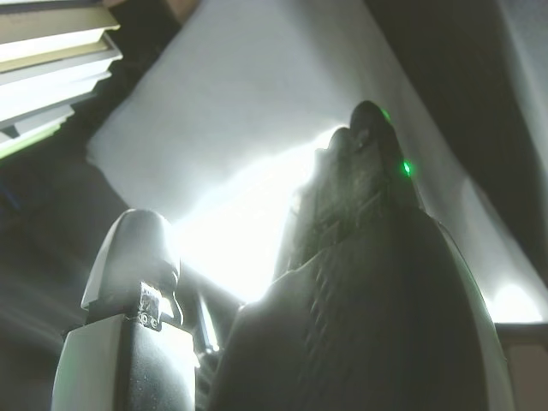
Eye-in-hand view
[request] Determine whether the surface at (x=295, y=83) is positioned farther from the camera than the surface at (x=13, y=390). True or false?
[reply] false
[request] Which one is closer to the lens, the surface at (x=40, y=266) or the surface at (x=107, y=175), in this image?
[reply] the surface at (x=107, y=175)
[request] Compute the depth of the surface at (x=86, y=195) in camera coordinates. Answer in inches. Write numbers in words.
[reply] twenty-two inches
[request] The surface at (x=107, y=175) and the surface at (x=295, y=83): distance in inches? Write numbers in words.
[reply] sixteen inches
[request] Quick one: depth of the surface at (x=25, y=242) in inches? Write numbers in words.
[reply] twenty-two inches
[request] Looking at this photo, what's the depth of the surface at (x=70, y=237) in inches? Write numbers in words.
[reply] twenty-four inches
